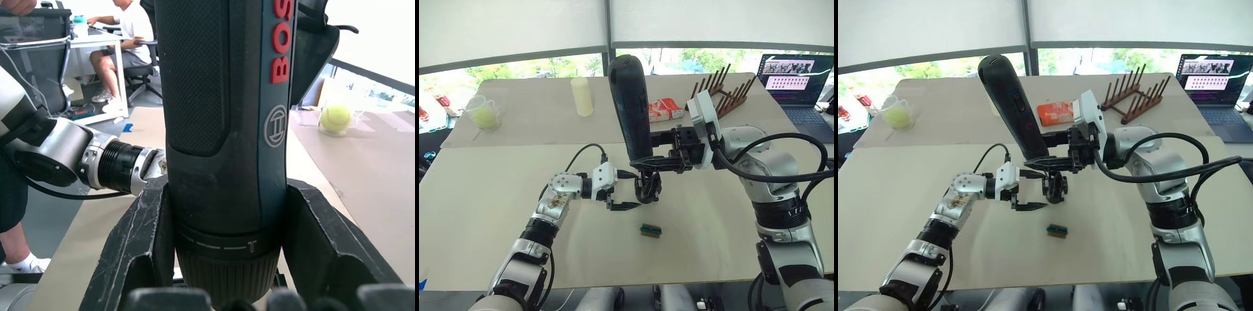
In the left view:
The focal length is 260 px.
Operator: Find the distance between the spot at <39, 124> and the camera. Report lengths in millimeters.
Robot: Somewhere near 277 millimeters.
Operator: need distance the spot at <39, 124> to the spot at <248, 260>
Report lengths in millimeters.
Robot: I get 290 millimeters.
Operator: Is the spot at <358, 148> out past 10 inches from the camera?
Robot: Yes
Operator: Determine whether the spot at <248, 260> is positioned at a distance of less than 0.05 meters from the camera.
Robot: No
